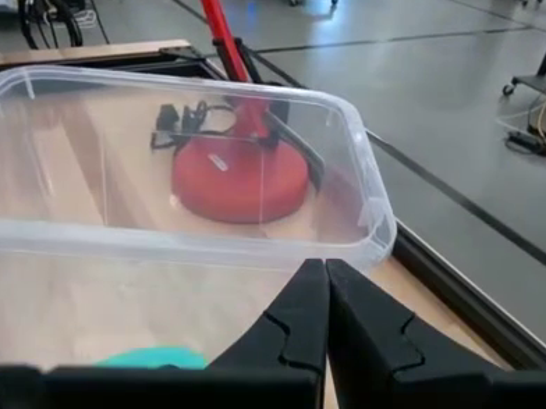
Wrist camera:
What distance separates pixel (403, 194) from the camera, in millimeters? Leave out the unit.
2108
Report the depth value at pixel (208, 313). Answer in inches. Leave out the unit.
9.7
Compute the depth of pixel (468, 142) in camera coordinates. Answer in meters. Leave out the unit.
2.602
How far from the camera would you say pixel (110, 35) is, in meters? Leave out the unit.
3.156
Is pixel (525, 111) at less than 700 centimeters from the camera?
yep
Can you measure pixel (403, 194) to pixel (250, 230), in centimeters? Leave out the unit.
181.7
